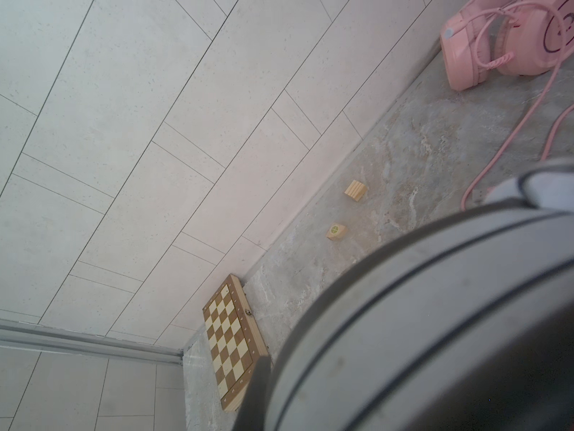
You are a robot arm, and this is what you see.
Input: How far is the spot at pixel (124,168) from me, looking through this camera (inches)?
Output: 16 in or so.
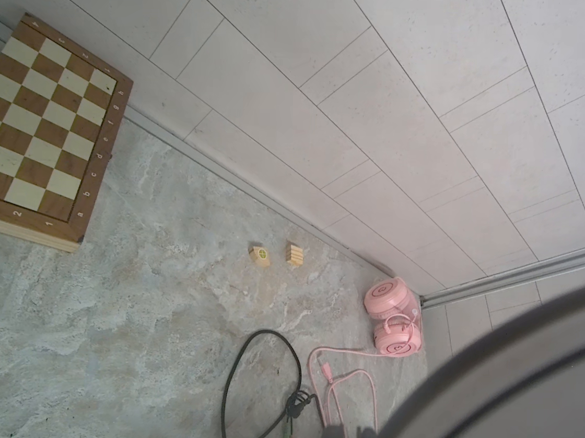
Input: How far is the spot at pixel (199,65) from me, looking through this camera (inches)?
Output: 20 in or so.
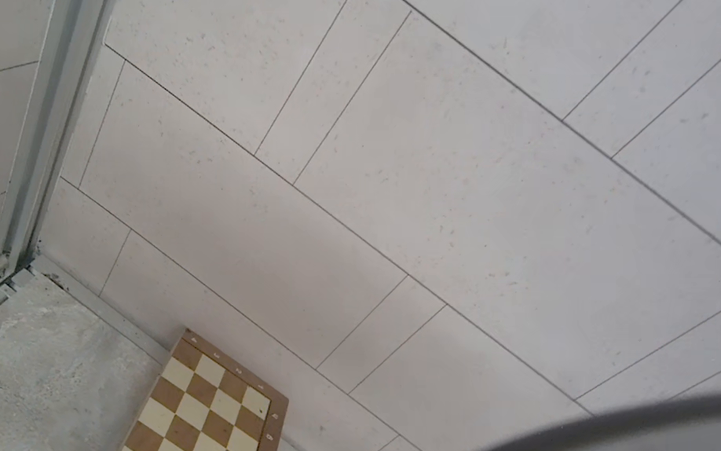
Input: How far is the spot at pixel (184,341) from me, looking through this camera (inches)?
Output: 18 in or so.
